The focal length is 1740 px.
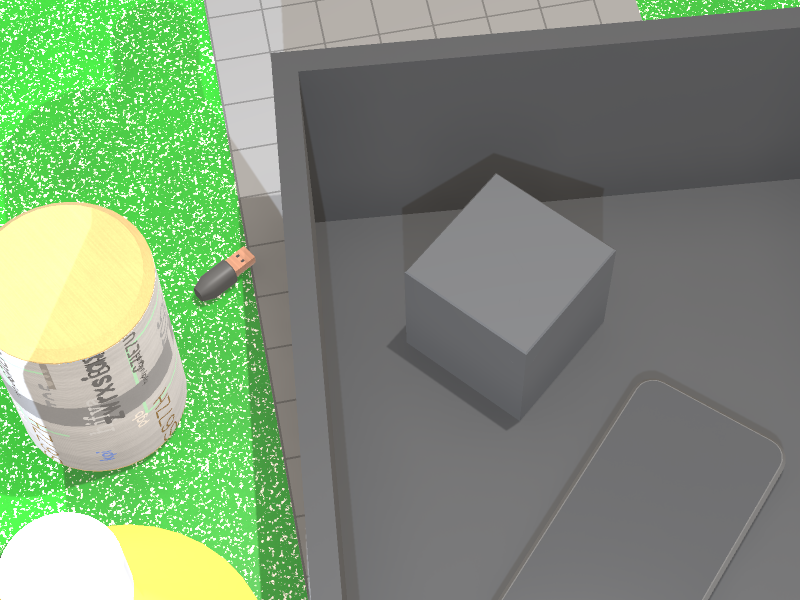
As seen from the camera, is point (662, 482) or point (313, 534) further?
point (662, 482)

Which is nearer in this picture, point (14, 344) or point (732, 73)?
point (14, 344)

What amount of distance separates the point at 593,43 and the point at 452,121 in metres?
0.074

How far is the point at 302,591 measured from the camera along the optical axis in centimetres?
73.3

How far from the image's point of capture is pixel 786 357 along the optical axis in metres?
0.779

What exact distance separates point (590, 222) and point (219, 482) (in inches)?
8.36

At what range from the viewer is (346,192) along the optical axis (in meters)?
0.799

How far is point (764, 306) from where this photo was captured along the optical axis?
2.599 ft

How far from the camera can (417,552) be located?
73.6 centimetres

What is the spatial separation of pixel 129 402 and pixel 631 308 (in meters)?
0.234

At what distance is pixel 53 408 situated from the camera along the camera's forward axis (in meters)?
0.705

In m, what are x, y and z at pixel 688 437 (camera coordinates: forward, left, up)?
(0.751, -0.125, -0.059)

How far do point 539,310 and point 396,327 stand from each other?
3.63 inches

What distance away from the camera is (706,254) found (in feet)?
2.645

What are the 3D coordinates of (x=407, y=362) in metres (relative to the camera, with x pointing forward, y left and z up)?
(0.781, -0.003, -0.028)

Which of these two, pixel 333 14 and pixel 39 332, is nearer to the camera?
pixel 39 332

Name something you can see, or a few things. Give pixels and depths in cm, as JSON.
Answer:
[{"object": "can", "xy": [87, 337], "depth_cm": 67.0}]

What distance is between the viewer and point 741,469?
74.3 cm
